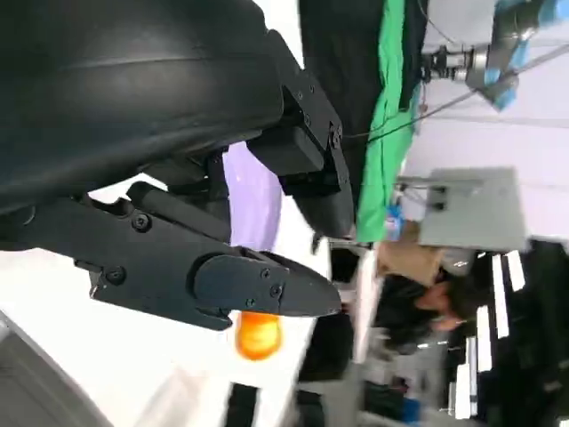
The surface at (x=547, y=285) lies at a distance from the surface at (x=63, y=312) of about 478.2 centimeters.
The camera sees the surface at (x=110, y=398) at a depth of 27.2 centimeters.
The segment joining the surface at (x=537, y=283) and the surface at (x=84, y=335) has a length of 474.6 centimeters.
